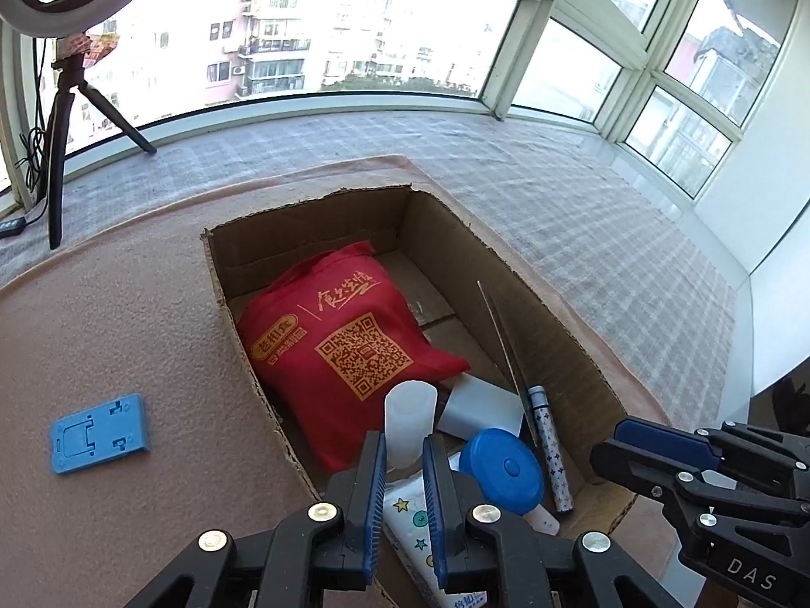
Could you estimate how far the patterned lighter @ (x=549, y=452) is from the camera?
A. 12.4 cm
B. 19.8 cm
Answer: B. 19.8 cm
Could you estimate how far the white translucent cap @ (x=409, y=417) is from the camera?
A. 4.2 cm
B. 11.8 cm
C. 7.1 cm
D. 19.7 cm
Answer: B. 11.8 cm
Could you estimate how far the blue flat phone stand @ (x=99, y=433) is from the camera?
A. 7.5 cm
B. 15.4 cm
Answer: B. 15.4 cm
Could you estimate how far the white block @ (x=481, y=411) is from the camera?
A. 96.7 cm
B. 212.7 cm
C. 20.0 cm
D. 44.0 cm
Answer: C. 20.0 cm
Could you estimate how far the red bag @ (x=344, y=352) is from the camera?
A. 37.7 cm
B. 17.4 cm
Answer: B. 17.4 cm
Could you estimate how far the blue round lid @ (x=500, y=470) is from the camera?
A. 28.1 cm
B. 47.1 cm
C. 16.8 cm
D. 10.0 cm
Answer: C. 16.8 cm
